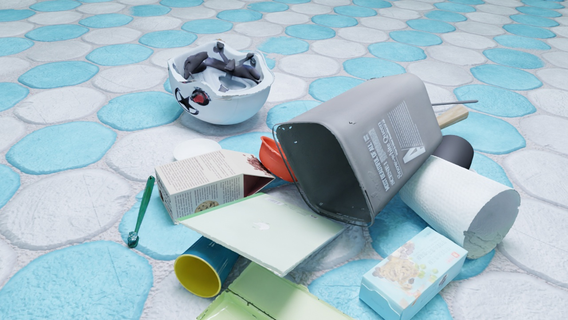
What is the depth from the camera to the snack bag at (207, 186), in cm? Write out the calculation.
Edges: (160, 198), (259, 161)
Actual size parallel to the image plane ~ 20.4 cm
Size in the image = sqrt((259 - 160)**2 + (198 - 161)**2) = 106 px
Focal length ~ 410 px
Depth = focal length * actual size / size in the image = 410 * 20.4 / 106 = 78.9 cm
